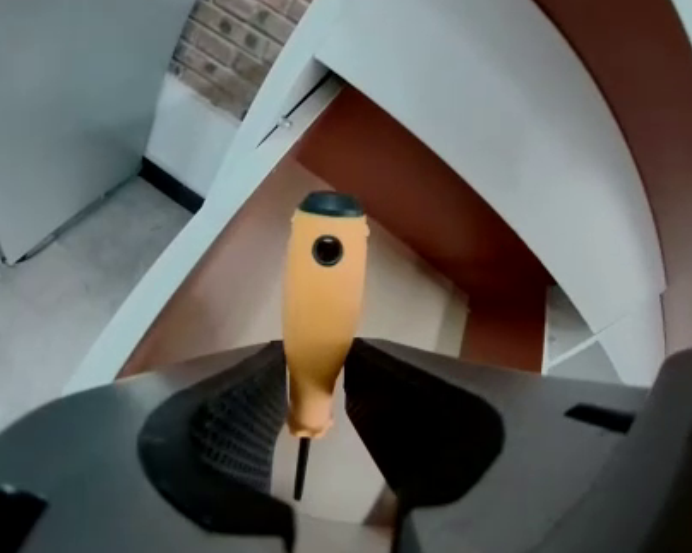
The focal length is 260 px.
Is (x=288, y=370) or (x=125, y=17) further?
(x=125, y=17)

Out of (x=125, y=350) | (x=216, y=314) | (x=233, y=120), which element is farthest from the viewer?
(x=233, y=120)

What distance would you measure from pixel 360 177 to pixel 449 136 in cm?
13.8

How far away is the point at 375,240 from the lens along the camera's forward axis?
0.272 meters

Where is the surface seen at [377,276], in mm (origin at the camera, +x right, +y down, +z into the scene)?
(32, 0, 266)

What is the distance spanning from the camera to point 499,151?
0.333ft

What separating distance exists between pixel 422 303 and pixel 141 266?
0.666m

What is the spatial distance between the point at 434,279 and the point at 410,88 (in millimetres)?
241

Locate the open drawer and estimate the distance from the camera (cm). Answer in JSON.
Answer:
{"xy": [405, 266], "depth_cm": 28.5}

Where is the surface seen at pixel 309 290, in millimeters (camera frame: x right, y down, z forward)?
(-12, 5, 89)

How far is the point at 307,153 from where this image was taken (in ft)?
0.738

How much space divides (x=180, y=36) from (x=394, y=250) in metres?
0.757

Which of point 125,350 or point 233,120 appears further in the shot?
point 233,120

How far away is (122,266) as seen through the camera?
0.518 meters

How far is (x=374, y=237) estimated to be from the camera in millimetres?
271

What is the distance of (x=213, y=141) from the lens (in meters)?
0.600

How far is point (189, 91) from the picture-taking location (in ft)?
1.655

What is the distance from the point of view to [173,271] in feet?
0.294

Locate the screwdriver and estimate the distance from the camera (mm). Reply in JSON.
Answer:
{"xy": [321, 303], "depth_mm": 91}
